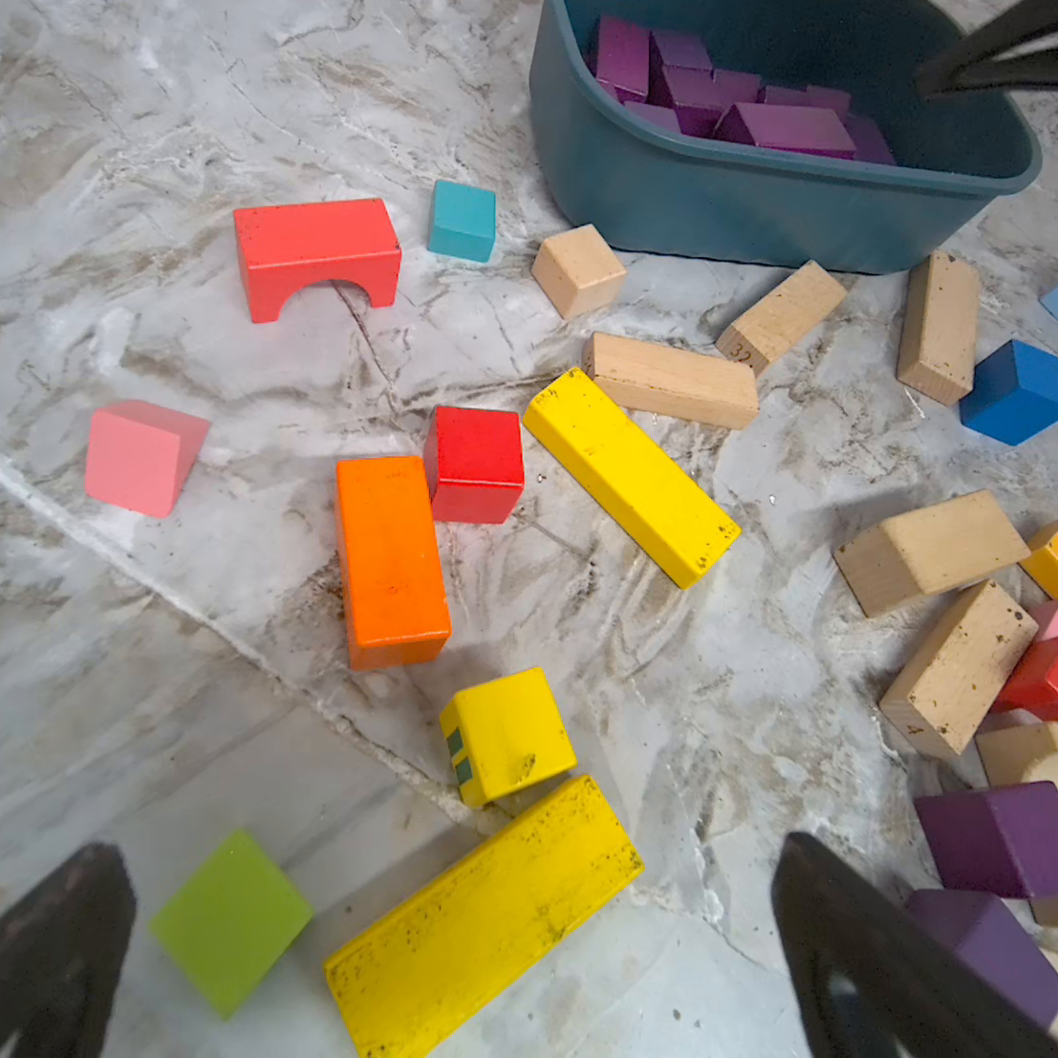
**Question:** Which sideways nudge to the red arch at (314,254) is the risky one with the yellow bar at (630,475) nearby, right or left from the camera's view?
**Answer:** right

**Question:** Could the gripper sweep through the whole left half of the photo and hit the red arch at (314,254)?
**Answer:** yes

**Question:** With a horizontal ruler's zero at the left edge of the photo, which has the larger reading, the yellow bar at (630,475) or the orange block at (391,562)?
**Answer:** the yellow bar

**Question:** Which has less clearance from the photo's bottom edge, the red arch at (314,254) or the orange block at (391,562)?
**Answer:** the orange block

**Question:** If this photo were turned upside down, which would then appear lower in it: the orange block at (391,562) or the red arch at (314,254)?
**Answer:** the red arch

